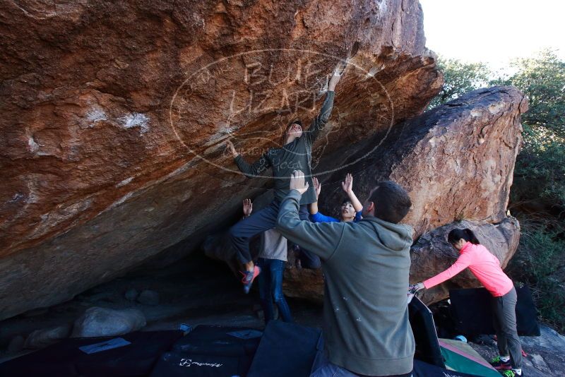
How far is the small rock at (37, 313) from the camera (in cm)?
444.1
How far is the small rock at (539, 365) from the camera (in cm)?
374.8
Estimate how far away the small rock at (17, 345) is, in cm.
381.8
